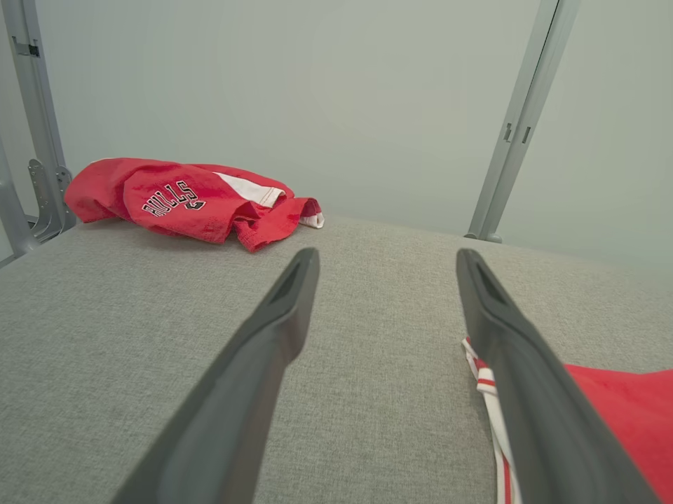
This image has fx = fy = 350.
the cloth at (191, 200) overall length: 28 centimeters
range to the cloth at (191, 200): 37 centimeters
